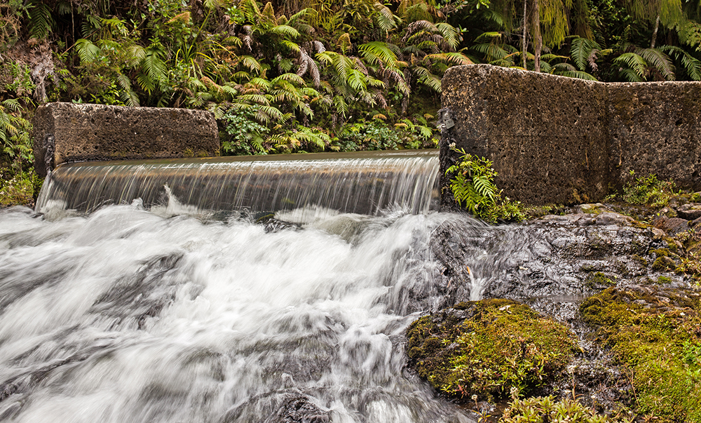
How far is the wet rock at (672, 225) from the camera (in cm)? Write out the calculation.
Endpoints: (652, 222), (688, 227)
True size ≈ 27.9 cm
Apparent size = √((688 - 652)² + (227 - 222)²) = 36 px
Focal length ≈ 440 px
Distance = focal length × true size / apparent size = 440 × 27.9 / 36 = 341.0 cm
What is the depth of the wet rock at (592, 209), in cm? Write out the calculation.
Endpoints: (573, 210), (611, 210)
True size ≈ 34.3 cm
Apparent size = 611 - 573 = 38 px
Distance = focal length × true size / apparent size = 440 × 34.3 / 38 = 397.2 cm
